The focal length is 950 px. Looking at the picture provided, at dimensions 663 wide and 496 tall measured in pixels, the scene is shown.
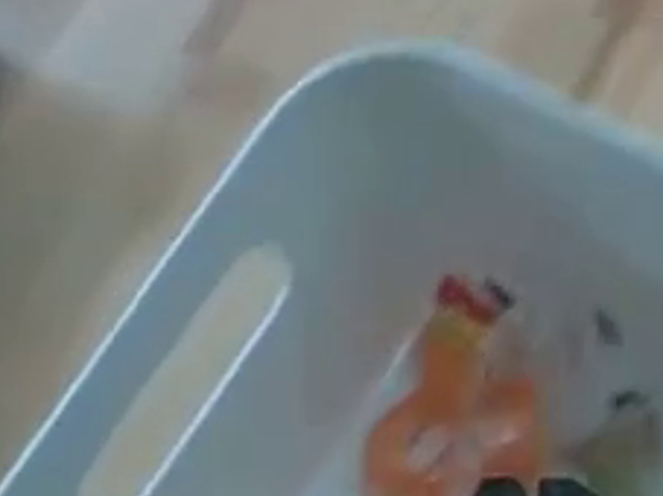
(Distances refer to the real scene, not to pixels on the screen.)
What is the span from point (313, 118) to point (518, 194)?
44 millimetres

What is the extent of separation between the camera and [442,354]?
0.708ft

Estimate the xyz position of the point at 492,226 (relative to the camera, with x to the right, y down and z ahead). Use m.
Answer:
(0.035, -0.004, 0.202)

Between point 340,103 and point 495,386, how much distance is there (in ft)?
0.257

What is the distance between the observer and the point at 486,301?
213 mm

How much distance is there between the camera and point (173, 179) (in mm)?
275

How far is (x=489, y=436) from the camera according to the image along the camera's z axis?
204mm

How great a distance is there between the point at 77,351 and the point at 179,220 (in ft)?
0.147

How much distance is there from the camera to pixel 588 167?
153 millimetres

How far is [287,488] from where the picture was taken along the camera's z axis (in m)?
0.209

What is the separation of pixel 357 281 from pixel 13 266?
0.417 feet

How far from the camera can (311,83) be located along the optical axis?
16.2 centimetres

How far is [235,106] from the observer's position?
27.7cm

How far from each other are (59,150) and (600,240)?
177 millimetres

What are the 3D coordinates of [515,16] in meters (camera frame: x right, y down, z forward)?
(0.049, -0.061, 0.254)

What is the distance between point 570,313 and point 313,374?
57mm

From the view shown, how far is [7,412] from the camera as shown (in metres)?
0.265

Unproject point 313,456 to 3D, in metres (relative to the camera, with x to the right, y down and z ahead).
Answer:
(-0.004, 0.048, 0.215)
